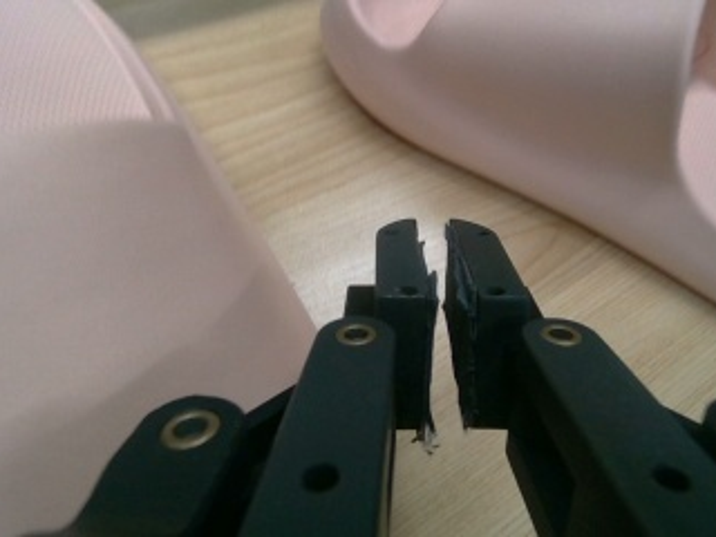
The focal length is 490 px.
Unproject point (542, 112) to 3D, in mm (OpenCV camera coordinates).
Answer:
(63, -53, 159)

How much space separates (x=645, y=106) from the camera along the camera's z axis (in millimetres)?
141

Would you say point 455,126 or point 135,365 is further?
point 455,126

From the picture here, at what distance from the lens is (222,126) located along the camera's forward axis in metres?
0.19

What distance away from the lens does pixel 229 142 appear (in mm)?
190

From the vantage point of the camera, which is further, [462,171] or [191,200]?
[462,171]

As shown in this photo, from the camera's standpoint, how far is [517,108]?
0.16m

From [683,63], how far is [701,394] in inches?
4.51

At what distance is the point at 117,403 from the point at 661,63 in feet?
0.57

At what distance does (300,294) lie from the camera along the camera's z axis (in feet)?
0.55

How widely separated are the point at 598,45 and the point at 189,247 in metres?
0.14

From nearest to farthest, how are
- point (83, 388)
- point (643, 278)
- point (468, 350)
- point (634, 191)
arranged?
point (468, 350), point (83, 388), point (634, 191), point (643, 278)

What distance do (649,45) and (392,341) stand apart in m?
0.12

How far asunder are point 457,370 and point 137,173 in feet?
0.46

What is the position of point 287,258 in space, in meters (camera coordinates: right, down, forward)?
(-0.024, -0.003, 0.171)

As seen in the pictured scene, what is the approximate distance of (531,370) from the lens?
0.226ft

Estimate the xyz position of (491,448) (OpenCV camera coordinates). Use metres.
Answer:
(0.042, 0.057, 0.150)

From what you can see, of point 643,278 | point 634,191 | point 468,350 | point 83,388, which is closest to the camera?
point 468,350

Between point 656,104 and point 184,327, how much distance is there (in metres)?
0.15

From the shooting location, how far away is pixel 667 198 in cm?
16.1

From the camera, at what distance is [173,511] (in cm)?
5.1

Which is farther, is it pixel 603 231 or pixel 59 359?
pixel 603 231

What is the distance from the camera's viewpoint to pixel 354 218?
0.18 meters
